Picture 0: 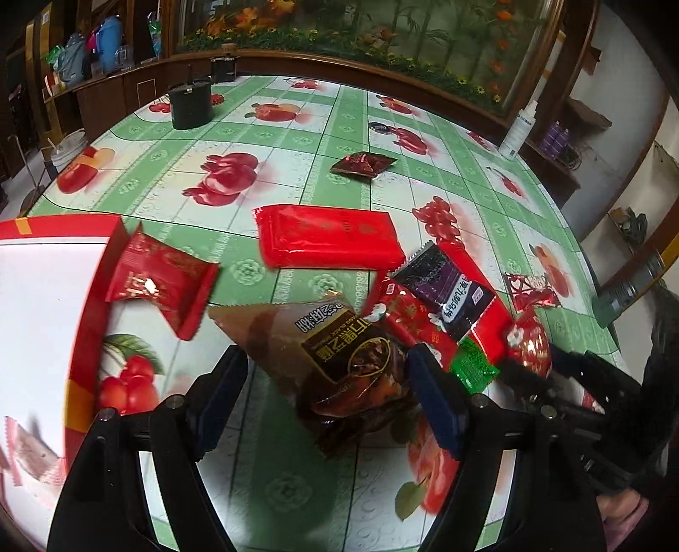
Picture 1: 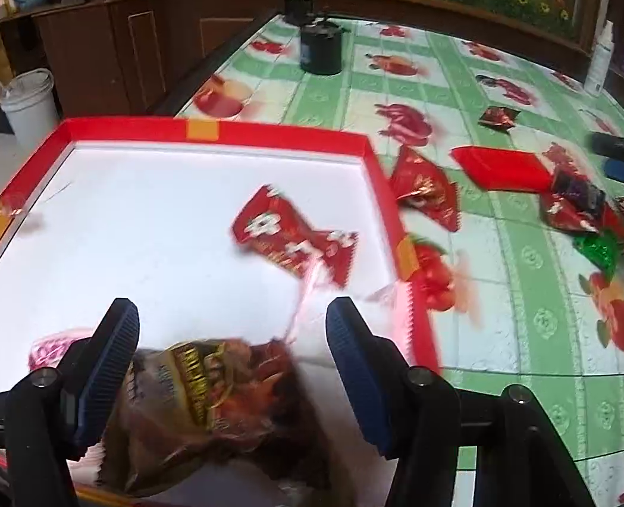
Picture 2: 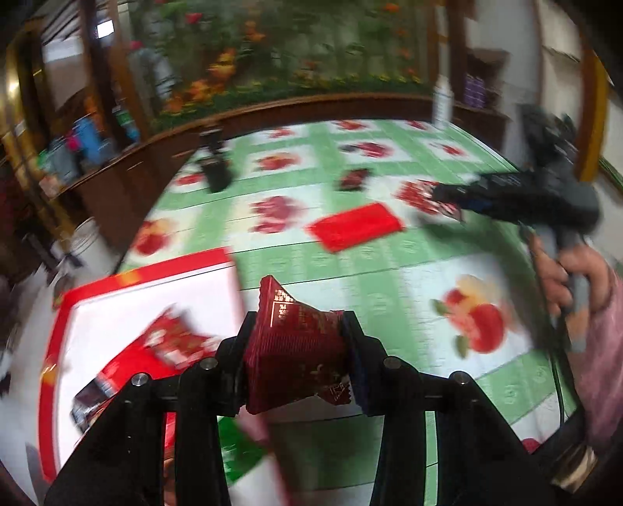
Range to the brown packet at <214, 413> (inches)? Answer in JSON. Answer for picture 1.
{"result_in": 4.7}
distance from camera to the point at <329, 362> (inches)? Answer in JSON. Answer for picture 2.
{"result_in": 3.5}
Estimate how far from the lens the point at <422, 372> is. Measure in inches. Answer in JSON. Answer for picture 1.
{"result_in": 3.3}
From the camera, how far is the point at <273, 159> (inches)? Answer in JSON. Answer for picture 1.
{"result_in": 11.2}
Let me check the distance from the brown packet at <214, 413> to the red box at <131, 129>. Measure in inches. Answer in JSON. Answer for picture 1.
{"result_in": 9.6}
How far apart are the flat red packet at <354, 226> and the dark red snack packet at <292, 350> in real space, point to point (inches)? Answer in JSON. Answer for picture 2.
{"result_in": 8.3}
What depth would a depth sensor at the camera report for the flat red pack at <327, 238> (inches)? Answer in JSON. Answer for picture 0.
{"result_in": 6.8}
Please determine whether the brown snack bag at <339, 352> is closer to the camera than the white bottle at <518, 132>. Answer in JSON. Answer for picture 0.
{"result": true}
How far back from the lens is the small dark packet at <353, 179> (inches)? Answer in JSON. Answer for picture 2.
{"result_in": 13.8}
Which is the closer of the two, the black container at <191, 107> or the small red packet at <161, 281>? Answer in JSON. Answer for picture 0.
{"result": "small red packet"}
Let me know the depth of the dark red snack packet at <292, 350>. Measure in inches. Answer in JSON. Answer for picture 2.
{"result_in": 3.3}
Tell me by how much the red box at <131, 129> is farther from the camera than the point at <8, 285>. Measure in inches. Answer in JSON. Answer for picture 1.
{"result_in": 3.9}
